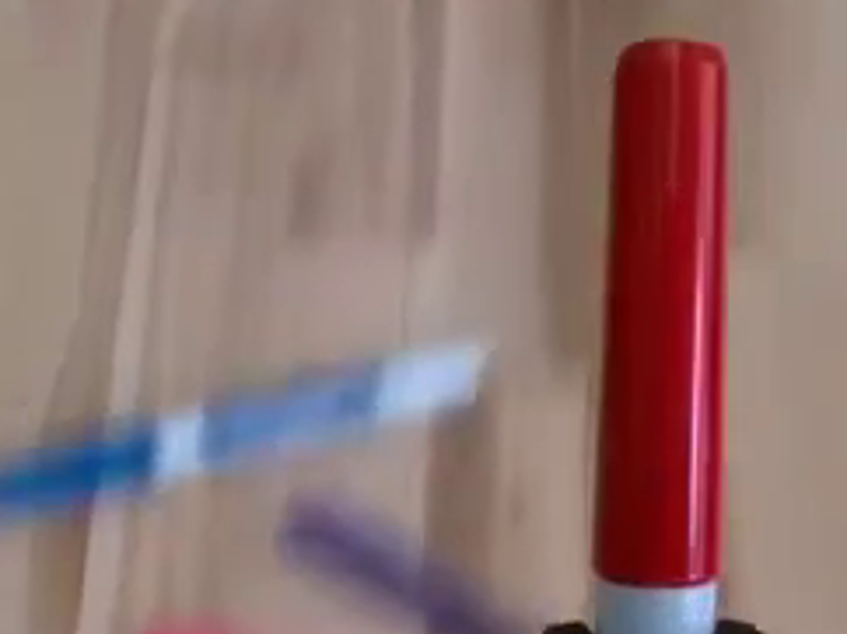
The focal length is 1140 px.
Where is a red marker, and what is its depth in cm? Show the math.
Location: (666, 120)
Edge pixels: (598, 569), (717, 573)
Apparent size = √((717 − 598)² + (573 − 569)²) = 119 px
Real size ≈ 1.0 cm
Depth = focal length × real size / apparent size = 1140 × 1.0 / 119 = 9.6 cm
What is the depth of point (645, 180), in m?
0.094
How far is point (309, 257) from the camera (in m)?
0.333
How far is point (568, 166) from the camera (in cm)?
35.4
